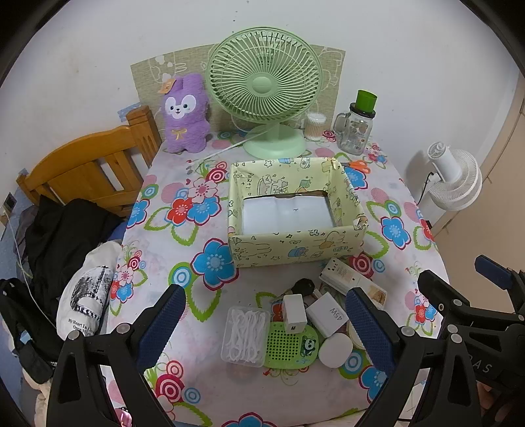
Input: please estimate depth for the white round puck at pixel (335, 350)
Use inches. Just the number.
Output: 9.5
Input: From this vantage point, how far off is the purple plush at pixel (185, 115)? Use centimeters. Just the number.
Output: 42.5
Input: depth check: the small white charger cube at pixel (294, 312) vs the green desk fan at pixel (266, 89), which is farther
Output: green desk fan
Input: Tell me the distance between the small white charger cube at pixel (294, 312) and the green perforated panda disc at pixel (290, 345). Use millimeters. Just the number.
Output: 57
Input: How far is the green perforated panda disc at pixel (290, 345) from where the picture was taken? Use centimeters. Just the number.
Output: 25.6
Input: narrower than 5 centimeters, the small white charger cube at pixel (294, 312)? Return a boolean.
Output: true
